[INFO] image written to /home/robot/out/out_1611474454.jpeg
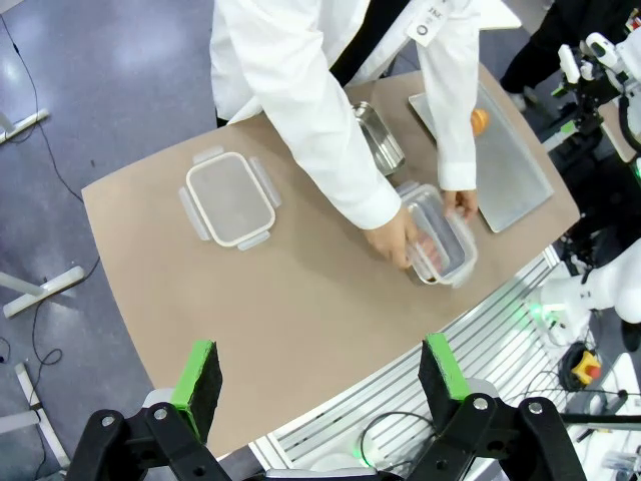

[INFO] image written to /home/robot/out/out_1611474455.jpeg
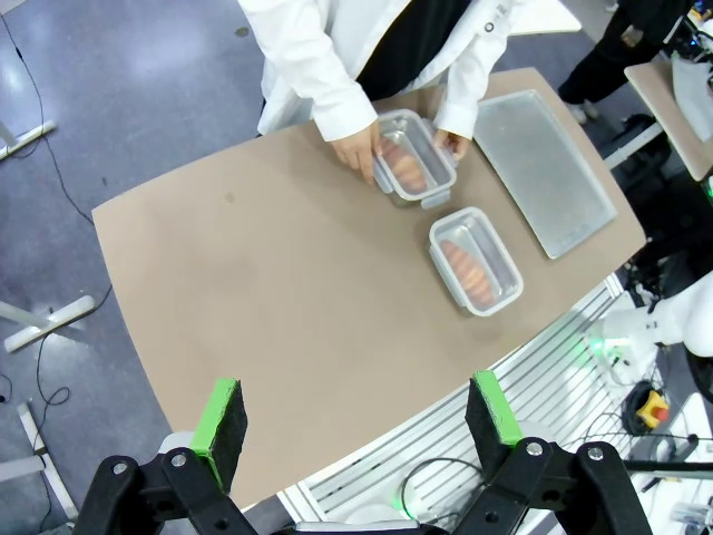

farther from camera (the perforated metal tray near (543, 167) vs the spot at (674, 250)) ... the spot at (674, 250)
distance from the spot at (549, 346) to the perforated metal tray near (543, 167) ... 43.7 cm
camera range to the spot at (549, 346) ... 91.0 cm
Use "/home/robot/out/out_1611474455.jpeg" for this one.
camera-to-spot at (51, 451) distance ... 117.5 cm
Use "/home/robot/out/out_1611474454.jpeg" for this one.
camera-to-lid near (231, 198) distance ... 70.0 cm
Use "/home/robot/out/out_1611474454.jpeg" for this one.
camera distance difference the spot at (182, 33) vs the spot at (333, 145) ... 132.6 cm
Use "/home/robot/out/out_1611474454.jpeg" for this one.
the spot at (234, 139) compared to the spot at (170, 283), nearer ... the spot at (170, 283)
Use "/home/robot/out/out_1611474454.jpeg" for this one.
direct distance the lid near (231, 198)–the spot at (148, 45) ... 175.2 cm
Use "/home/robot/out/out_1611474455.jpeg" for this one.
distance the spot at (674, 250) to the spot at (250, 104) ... 237.0 cm
